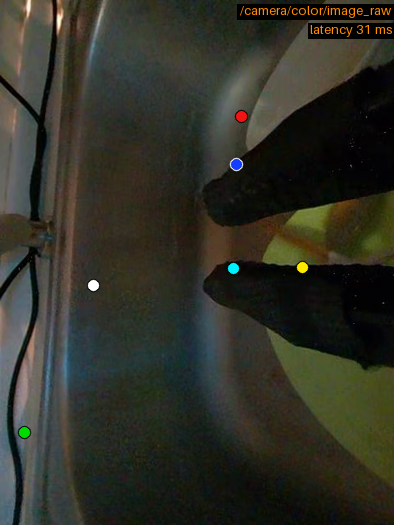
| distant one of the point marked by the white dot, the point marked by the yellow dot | The point marked by the white dot |
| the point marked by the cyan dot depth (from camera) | 0.09 metres |
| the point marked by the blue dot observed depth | 0.08 metres |
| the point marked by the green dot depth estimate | 0.32 metres |
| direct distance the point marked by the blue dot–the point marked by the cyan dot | 0.03 metres |
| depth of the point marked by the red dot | 0.36 metres |
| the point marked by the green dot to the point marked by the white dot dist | 0.16 metres |
